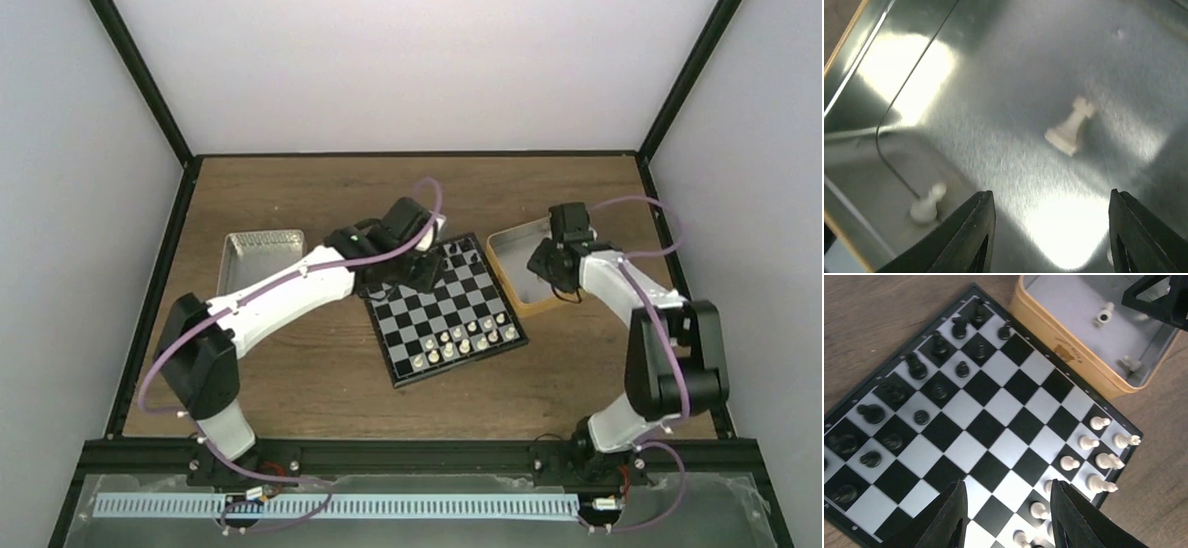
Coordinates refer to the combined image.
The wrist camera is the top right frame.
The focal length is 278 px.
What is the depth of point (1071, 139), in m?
0.15
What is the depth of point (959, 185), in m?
0.17
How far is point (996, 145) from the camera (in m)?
0.16
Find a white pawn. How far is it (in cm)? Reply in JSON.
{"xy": [927, 204], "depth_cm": 16.5}
